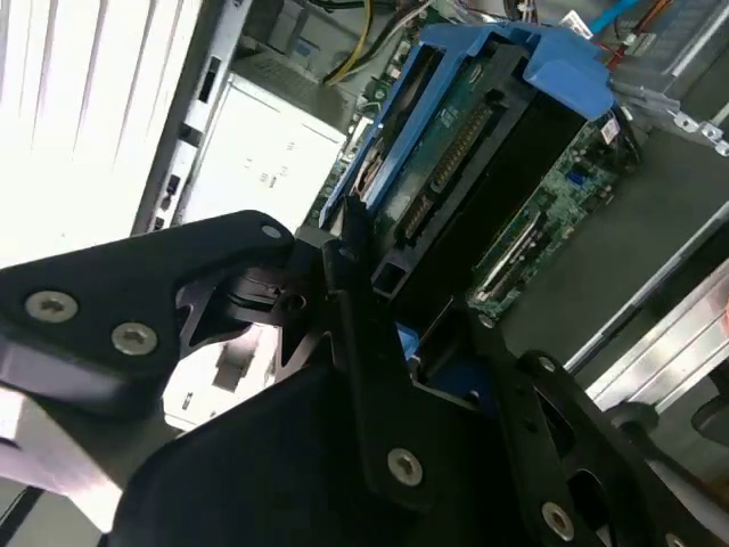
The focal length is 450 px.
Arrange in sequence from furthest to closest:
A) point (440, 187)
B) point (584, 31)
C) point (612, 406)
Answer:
1. point (612, 406)
2. point (584, 31)
3. point (440, 187)

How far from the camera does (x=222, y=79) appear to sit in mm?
270

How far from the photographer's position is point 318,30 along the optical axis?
38.8 cm

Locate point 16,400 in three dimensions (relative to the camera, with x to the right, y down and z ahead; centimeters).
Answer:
(-4.9, 1.8, 6.3)

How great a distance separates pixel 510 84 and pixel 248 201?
23.2 cm

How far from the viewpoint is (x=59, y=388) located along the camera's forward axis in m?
0.062

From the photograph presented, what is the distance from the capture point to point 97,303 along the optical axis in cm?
6.9

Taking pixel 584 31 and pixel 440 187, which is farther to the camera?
pixel 584 31

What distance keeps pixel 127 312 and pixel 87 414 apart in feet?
0.051

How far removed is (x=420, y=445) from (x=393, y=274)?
0.208ft

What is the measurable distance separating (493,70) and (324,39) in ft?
1.065

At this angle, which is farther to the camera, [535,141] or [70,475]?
[535,141]

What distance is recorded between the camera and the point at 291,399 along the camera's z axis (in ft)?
0.244

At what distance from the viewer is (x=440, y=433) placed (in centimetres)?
7.9

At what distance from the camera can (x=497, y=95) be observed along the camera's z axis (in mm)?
106

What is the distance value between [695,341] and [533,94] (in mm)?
592

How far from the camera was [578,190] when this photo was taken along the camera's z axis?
17.29 inches

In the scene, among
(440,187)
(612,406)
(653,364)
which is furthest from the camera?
(612,406)

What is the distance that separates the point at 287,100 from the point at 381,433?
255 millimetres

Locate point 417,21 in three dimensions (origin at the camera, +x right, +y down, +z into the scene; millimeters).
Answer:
(47, -211, 379)

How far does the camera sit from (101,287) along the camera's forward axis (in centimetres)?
7.2

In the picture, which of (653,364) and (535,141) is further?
(653,364)

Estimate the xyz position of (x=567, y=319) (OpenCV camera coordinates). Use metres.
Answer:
(0.191, 0.045, 0.418)
